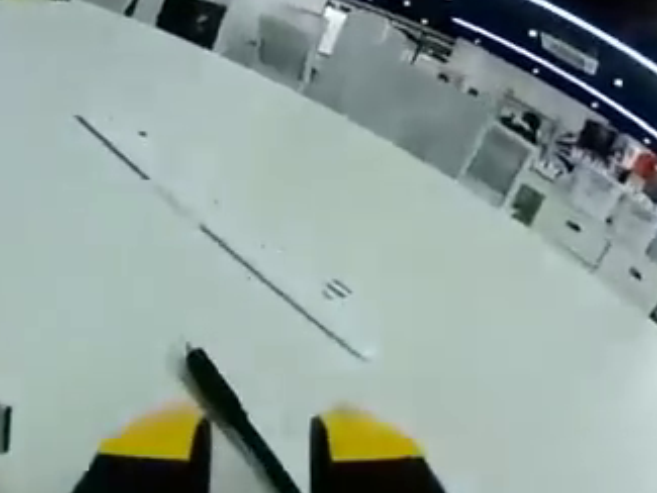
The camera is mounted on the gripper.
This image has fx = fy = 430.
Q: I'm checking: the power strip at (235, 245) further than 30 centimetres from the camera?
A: no
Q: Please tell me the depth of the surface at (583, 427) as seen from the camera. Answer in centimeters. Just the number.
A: 23.5
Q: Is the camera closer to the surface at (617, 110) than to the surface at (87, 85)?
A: no
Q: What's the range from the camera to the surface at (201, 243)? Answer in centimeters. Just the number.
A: 22.9
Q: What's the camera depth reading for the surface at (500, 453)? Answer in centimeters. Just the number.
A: 18.6
